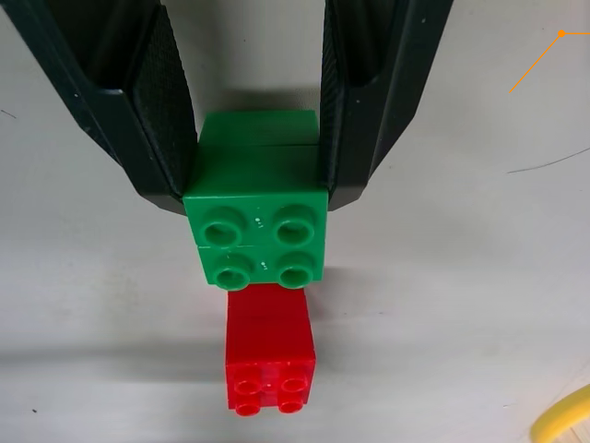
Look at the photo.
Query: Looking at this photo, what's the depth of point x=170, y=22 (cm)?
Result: about 8.2 centimeters
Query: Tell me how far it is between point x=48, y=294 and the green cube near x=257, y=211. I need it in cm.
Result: about 10.9 centimeters
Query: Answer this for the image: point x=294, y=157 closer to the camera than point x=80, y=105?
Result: no
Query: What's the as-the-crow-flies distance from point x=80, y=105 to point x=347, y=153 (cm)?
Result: about 4.8 centimeters
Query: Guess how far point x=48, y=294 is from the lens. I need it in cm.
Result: about 14.0 centimeters
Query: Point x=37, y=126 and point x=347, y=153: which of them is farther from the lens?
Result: point x=37, y=126
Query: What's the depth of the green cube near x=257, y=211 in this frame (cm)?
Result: about 8.3 centimeters
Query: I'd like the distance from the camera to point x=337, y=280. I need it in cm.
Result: about 15.0 centimeters
